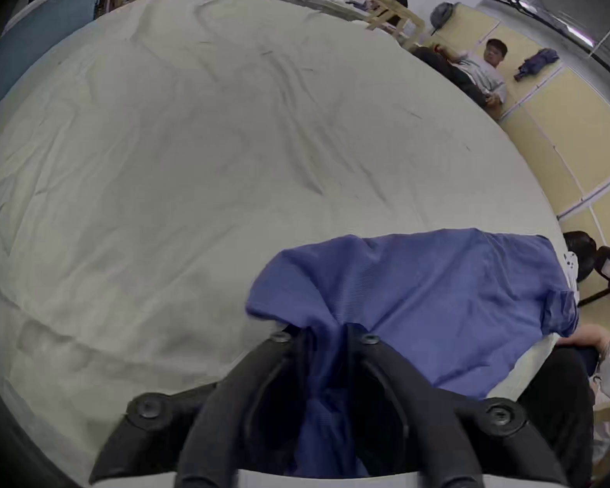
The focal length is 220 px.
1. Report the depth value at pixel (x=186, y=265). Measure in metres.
0.112
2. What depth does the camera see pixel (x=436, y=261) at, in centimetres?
15.2
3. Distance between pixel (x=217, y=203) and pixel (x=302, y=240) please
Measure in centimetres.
5.8
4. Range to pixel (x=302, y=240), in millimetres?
139
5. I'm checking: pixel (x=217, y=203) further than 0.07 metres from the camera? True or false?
True
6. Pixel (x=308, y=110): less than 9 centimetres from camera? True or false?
False
